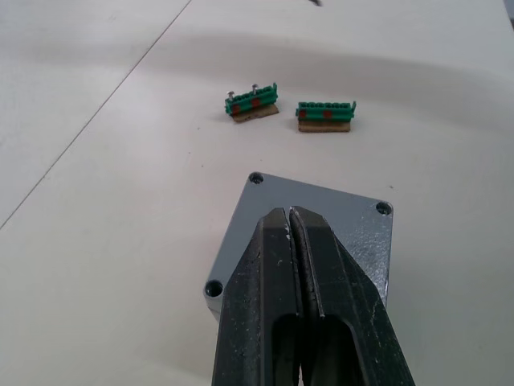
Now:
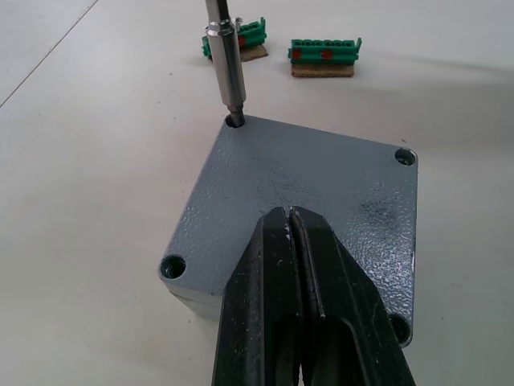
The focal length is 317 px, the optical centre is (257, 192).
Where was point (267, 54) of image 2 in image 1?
[278, 111]
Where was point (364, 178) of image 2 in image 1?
[349, 224]
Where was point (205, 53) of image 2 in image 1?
[227, 111]
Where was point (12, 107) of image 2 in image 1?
[71, 155]
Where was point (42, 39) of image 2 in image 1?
[93, 97]
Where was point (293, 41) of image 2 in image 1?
[300, 103]
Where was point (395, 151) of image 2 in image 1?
[376, 204]
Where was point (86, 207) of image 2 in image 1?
[133, 239]
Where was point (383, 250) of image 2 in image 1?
hidden
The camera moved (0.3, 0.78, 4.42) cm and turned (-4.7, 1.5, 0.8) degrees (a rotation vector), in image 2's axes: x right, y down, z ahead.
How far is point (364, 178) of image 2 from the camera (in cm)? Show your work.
Match in image 1: (349, 224)
Lens distortion: small
Without the rotation = (349, 224) rotated by (4.7, -1.5, -0.8) degrees = (340, 197)
Shift in x = 340 - 364 = -24 px
Pixels from centre = 340 - 257 = 83 px
Depth = (focal length · move right - pixels from centre · move ahead) / shift = (317 · 0.3 - 83 · 4.42) / (-24) = (95.1 - 366.86) / (-24) = -271.76 / (-24) = 11.3 cm
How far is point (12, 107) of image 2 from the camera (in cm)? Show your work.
Match in image 1: (71, 155)
Lens distortion: too large to triangulate
Depth ≈ 21.2 cm
